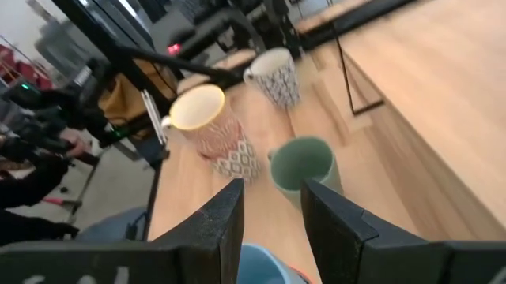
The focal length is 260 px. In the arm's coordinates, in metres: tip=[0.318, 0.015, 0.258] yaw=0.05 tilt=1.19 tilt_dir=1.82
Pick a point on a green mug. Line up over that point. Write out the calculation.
Green mug: at (303, 161)
Where the gripper would land: below the image
Gap right in the image ≈ -0.028 m
Gap up in the image ≈ 0.188 m
Image right, in the arm's axes = (cos(yaw), sin(yaw)) = (cos(0.05), sin(0.05)) = (0.999, 0.050)
Image up, in the arm's axes = (-sin(yaw), cos(yaw)) = (-0.050, 0.999)
Move = gap right * image right + gap up * image up = -0.028 * (0.999, 0.050) + 0.188 * (-0.050, 0.999) = (-0.037, 0.186) m
New position = tip + move = (0.318, 0.015) + (-0.037, 0.186) = (0.281, 0.201) m
Distance to move = sqrt((-0.037)^2 + 0.186^2) = 0.190 m
Lined up to begin with (within 0.02 m)? 0.190 >= 0.02, so no
